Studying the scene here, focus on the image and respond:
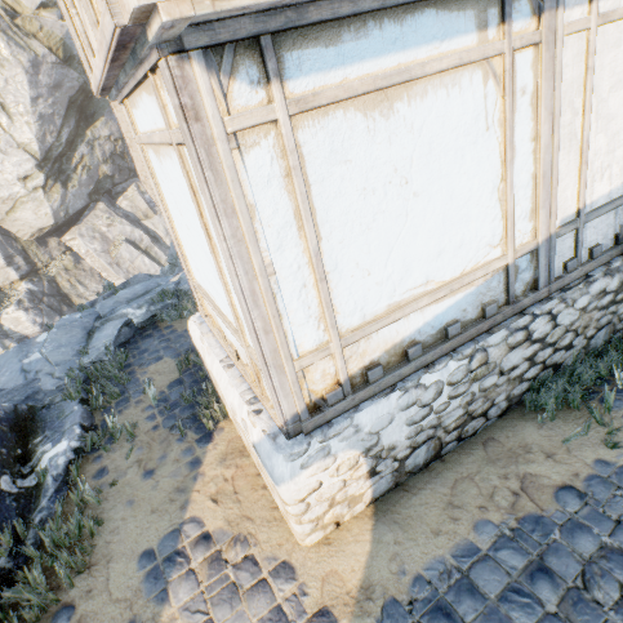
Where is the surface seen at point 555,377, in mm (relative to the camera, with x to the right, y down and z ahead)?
(2705, 714, 4787)

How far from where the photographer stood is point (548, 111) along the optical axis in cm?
357

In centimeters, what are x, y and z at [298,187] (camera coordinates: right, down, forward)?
(-9, -84, 272)

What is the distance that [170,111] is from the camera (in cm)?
261

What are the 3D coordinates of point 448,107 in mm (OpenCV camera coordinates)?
(1037, -1562, 3110)

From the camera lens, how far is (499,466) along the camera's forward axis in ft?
13.3

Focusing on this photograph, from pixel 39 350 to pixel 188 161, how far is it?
7132 millimetres

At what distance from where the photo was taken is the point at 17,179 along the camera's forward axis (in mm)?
25732

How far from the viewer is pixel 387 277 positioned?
134 inches

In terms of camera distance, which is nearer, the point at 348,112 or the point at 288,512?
the point at 348,112

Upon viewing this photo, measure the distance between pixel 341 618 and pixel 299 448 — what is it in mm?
1243

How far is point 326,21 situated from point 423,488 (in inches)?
153

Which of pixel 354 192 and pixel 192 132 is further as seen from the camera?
pixel 354 192

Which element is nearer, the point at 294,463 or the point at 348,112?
the point at 348,112

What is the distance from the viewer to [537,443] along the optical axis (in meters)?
4.19

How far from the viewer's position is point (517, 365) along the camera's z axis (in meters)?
4.36

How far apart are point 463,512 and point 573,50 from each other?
13.4ft

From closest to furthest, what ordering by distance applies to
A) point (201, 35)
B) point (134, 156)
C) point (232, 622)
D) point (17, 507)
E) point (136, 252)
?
point (201, 35) < point (232, 622) < point (17, 507) < point (136, 252) < point (134, 156)

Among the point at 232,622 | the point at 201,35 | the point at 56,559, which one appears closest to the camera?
the point at 201,35

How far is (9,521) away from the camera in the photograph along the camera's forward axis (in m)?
4.20

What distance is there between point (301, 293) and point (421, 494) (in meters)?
2.31

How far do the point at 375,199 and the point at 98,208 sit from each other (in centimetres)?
3229

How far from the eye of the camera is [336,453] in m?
3.53
